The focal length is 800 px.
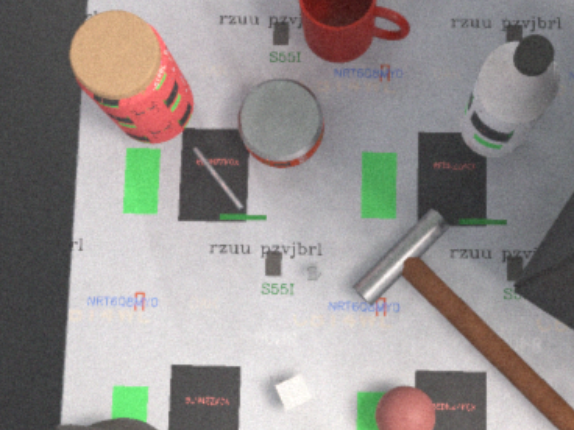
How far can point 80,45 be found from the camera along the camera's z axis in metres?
0.713

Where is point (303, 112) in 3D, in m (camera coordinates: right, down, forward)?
(0.017, -0.100, 0.801)

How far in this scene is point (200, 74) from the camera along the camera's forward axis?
85.4 cm

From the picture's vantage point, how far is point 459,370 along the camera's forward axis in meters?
0.775

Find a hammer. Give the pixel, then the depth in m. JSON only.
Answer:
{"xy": [488, 343], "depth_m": 0.752}

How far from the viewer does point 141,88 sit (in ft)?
2.323

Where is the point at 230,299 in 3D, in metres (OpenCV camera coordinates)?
(-0.057, 0.085, 0.807)

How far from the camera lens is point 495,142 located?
76.2 centimetres

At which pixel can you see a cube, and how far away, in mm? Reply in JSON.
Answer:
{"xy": [294, 391], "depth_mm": 759}

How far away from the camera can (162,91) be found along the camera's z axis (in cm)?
73.8

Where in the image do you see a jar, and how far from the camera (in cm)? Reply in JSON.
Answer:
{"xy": [131, 77], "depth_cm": 70.4}

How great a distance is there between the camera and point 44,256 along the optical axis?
5.681 feet

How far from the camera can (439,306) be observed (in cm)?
76.7
